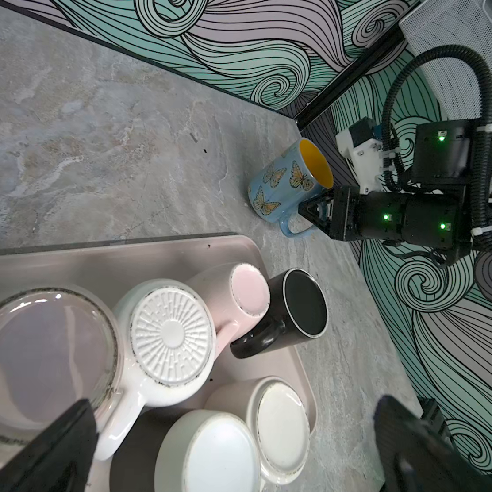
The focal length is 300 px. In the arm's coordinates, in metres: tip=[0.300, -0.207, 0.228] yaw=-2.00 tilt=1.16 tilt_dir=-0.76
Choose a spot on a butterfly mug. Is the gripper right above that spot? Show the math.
Butterfly mug: pixel (284, 182)
Spot straight below the gripper: (66, 439)
Error right in the image ≈ 0.200 m
Error up in the image ≈ 0.307 m
Image right, in the arm's axes = (cos(yaw), sin(yaw)) = (cos(-2.00), sin(-2.00)) = (-0.416, -0.909)
Image up, in the arm's axes = (-sin(yaw), cos(yaw)) = (0.909, -0.416)
Move = error right · image right + error up · image up = 0.200 · (-0.416, -0.909) + 0.307 · (0.909, -0.416) = (0.196, -0.310) m
Target = tip + move = (0.300, -0.207) + (0.196, -0.310) = (0.496, -0.517) m
Length of the move = √(0.196² + (-0.310)²) = 0.367 m
Lined up (within 0.02 m)? 0.367 ≥ 0.02, so no
